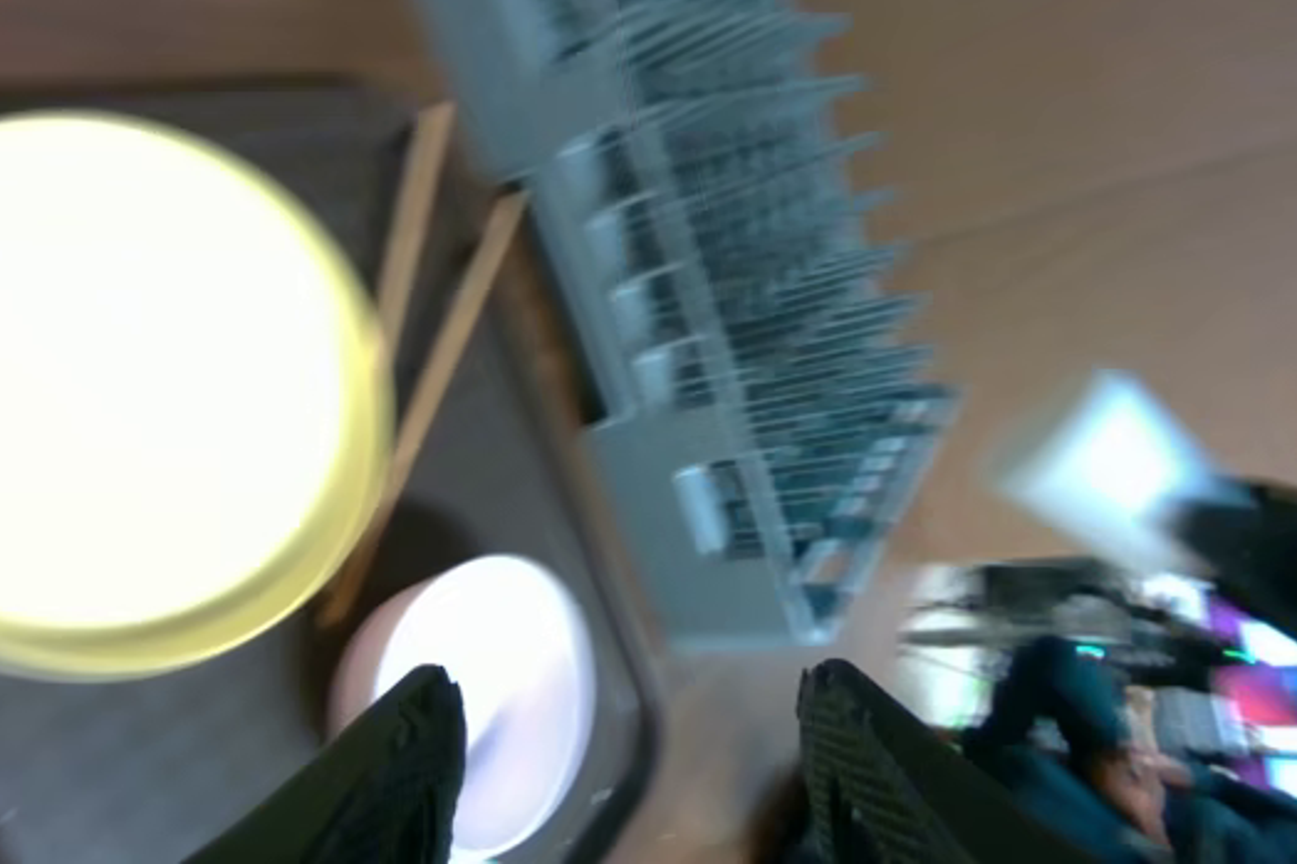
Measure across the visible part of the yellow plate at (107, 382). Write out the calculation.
Real span ≈ 18.8 cm
Opposite edges: (108, 115), (108, 677)
Span in pixels = 677 - 115 = 562 px
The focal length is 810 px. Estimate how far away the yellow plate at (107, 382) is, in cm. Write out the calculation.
Distance from the camera = focal length · real span / span in pixels = 810 · 18.8 / 562 = 27.1 cm
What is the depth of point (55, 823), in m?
0.249
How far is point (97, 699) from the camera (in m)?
0.263
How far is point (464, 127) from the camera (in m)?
0.445
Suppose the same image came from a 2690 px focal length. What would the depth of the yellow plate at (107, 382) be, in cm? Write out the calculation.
Distance from the camera = focal length · real span / span in pixels = 2690 · 18.8 / 562 = 90.0 cm
